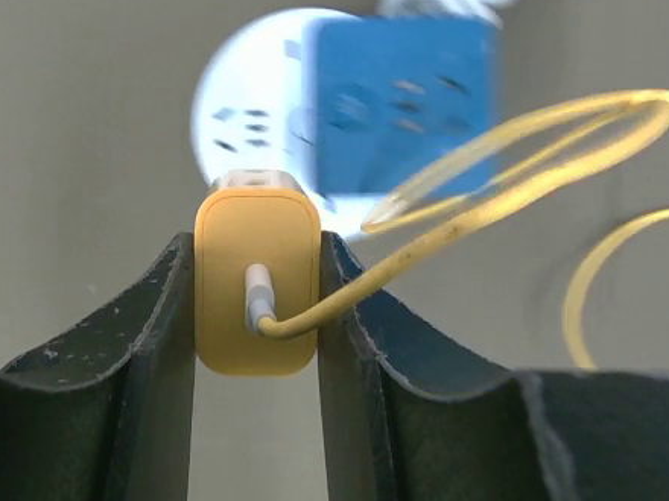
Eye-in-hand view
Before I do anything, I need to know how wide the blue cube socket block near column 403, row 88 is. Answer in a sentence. A gripper closing on the blue cube socket block near column 403, row 88 needs an opening of about 0.058 metres.
